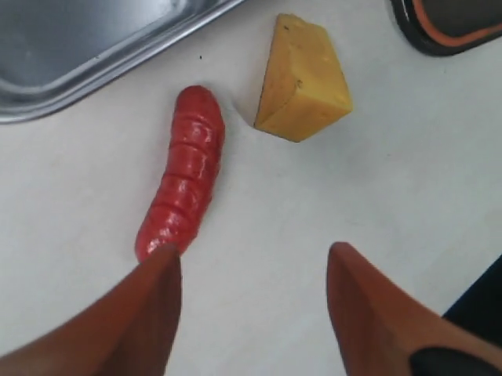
Q1. Excluding the object nearer the left edge of the view, which one remains, the yellow-orange cheese or the red sausage?
A1. The yellow-orange cheese.

Q2. Suppose the picture is drawn on a screen starting at its top row. Which shows up first, the yellow-orange cheese or the red sausage?
A2. The yellow-orange cheese.

